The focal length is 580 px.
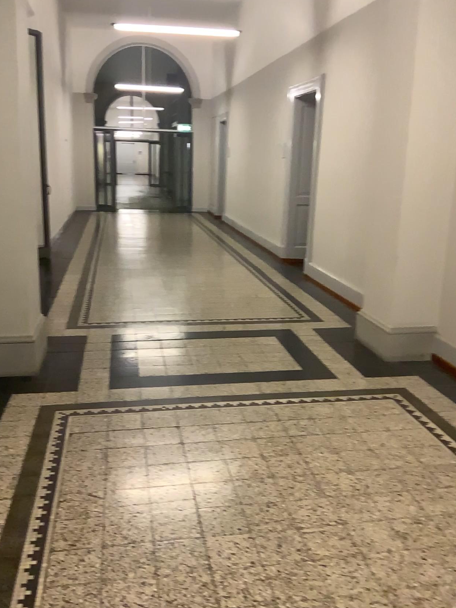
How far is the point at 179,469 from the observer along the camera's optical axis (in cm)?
292

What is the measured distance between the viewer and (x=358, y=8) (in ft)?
15.6

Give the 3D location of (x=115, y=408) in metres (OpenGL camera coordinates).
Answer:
(-0.68, -0.63, -3.58)

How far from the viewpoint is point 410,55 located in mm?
4230

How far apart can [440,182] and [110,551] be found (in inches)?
132

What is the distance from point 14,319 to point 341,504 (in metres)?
2.54

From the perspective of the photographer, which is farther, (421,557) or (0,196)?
(0,196)

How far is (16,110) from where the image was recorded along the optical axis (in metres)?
3.71

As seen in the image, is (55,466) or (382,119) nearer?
(55,466)

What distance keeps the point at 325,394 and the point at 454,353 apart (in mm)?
1100

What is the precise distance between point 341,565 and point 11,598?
120 cm

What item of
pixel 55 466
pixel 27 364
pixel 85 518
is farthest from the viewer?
pixel 27 364

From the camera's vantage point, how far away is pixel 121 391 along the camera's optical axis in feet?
12.5

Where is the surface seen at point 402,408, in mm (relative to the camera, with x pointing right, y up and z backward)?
(1089, -651, -3669)

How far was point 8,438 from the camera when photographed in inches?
124

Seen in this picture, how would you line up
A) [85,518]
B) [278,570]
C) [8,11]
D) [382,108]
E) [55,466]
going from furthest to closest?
[382,108]
[8,11]
[55,466]
[85,518]
[278,570]

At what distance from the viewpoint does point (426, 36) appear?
13.4 ft

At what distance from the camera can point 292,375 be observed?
4.18 m

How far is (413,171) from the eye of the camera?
4327 millimetres

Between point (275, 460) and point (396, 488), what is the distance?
1.98 ft

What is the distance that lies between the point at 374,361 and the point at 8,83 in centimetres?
323

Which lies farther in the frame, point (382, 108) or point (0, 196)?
point (382, 108)

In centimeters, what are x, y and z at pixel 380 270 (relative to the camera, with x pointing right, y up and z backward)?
(122, 27, -466)
